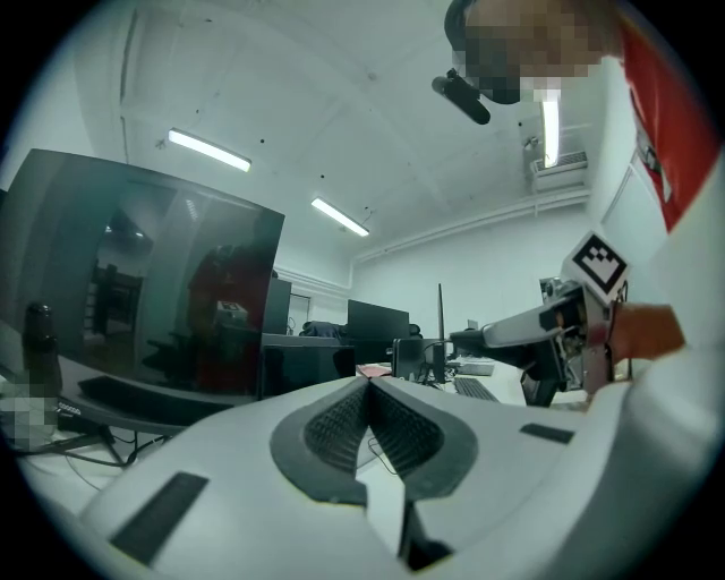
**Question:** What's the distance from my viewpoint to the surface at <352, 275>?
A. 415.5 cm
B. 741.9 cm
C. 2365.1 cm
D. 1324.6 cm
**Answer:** A

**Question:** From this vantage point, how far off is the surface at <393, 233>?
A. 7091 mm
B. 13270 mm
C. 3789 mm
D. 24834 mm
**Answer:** C

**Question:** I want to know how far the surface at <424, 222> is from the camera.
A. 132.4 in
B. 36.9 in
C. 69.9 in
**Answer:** A

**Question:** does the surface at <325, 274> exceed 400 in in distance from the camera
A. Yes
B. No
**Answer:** B

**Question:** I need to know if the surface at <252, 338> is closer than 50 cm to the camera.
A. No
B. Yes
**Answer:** B

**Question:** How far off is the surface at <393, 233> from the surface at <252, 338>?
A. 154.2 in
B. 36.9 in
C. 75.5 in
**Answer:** A

